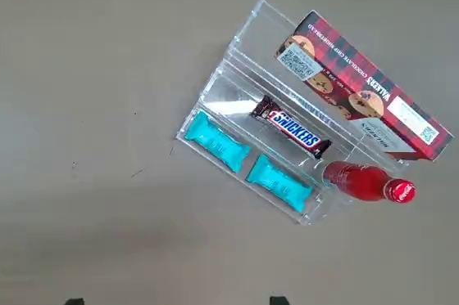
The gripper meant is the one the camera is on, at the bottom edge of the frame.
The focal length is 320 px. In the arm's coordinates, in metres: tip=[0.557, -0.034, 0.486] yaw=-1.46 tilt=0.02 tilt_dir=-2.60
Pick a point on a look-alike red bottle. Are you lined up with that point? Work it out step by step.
Look-alike red bottle: pixel (369, 186)
Going straight down, the gripper lands at: (192, 184)
Offset right in the image ≈ 0.238 m
Offset up in the image ≈ 0.021 m
Image right, in the arm's axes = (cos(yaw), sin(yaw)) = (cos(-1.46), sin(-1.46)) = (0.111, -0.994)
Image up, in the arm's axes = (-sin(yaw), cos(yaw)) = (0.994, 0.111)
Move = offset right × image right + offset up × image up = 0.238 × (0.111, -0.994) + 0.021 × (0.994, 0.111) = (0.047, -0.234) m
New position = tip + move = (0.557, -0.034) + (0.047, -0.234) = (0.604, -0.268) m
Distance to move = √(0.047² + (-0.234)²) = 0.239 m
Lined up (within 0.02 m)? 0.239 ≥ 0.02, so no
